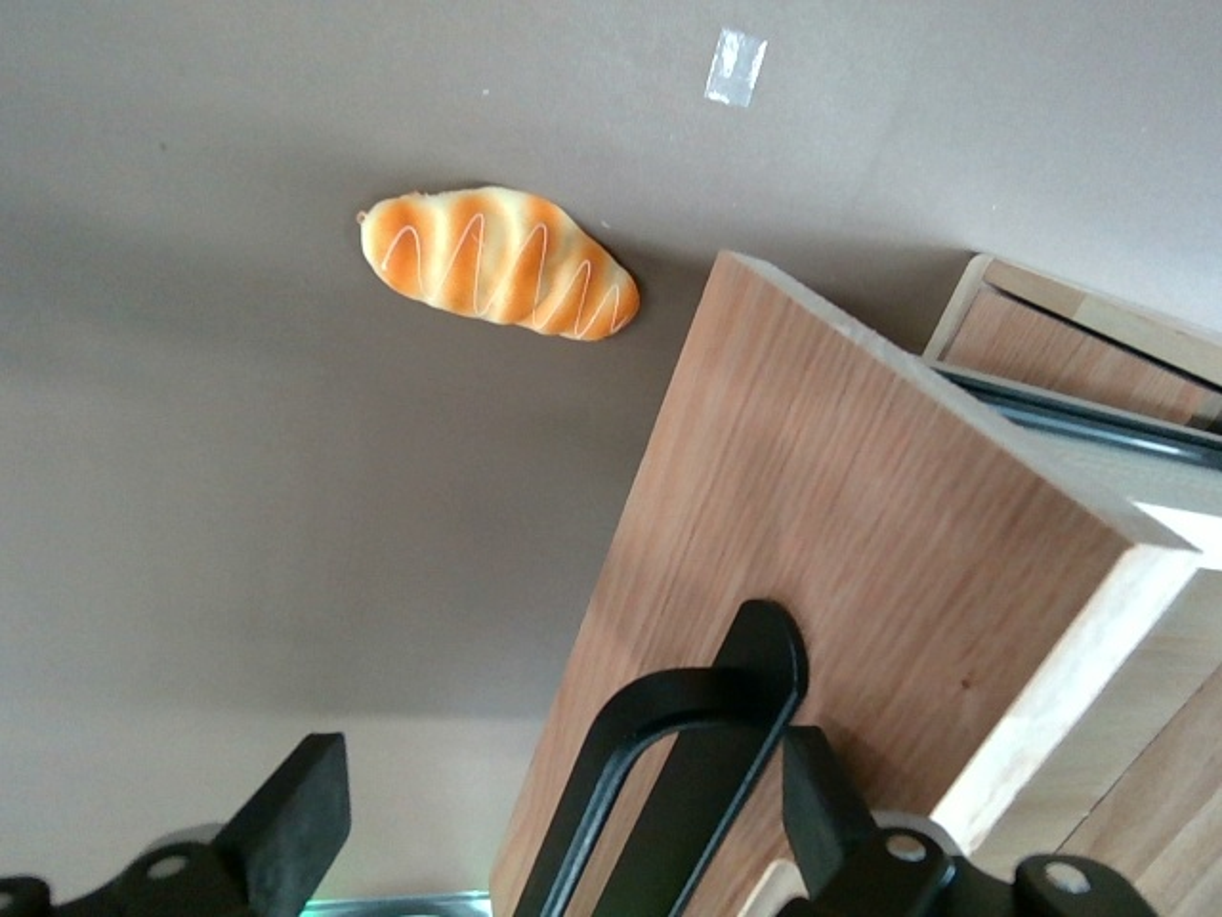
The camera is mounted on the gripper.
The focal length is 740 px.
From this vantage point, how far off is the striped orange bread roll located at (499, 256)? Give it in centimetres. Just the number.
32.8

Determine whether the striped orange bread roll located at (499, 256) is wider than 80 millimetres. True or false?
false

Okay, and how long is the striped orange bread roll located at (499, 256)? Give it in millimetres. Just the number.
129

